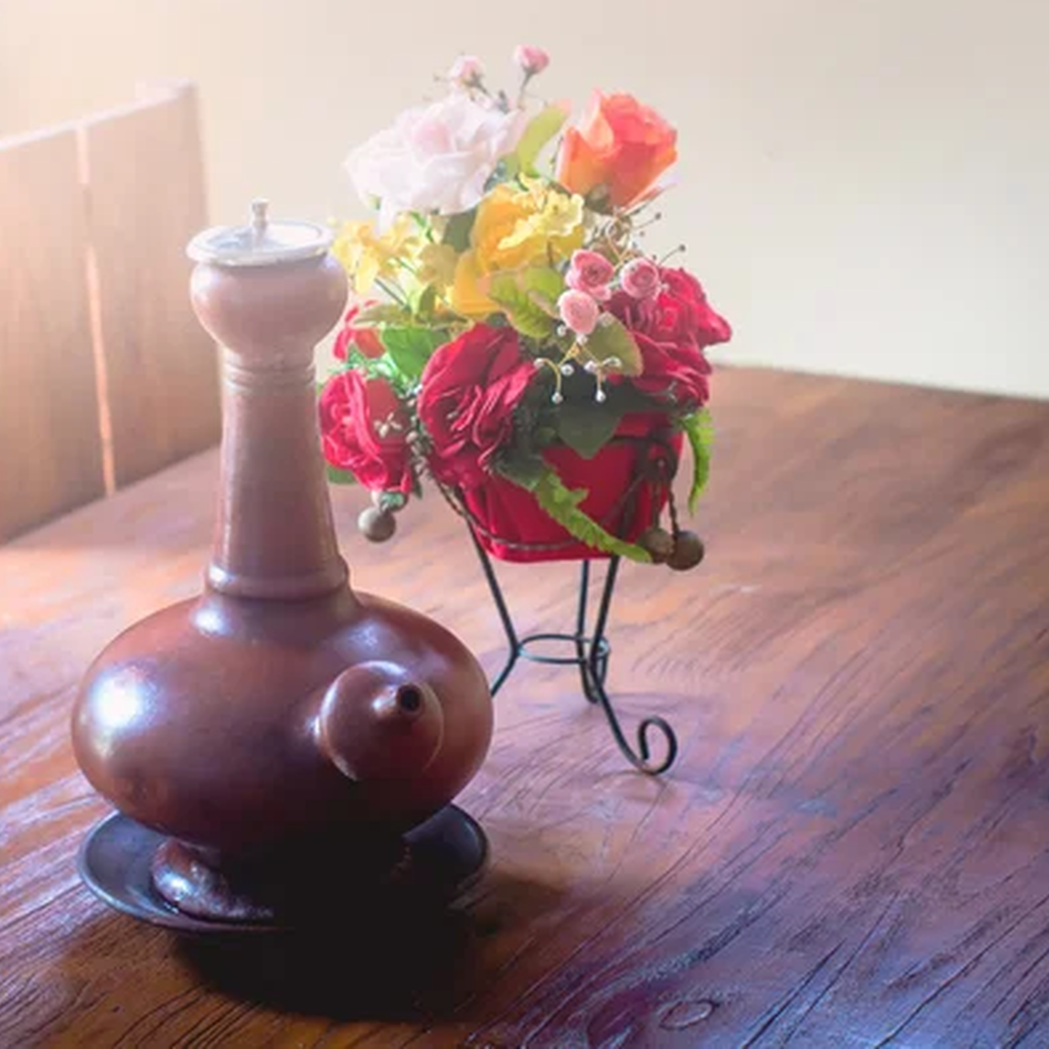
The scene depth at the red fabric planter @ (604, 500) is 1.42 meters.
The Euclidean distance from the red fabric planter @ (604, 500) to the flower arrangement @ (521, 325) measures 0.09 meters.
The flower arrangement @ (521, 325) has a depth from the camera of 1.40 meters.
The depth of the chair backrest @ (43, 325) is 1.99 meters.
The vector from the chair backrest @ (43, 325) to the clay kettle @ (274, 638) has a length of 0.75 meters.
Checking the metal stand @ (582, 659) against the clay kettle @ (274, 638), the one with less depth is the clay kettle.
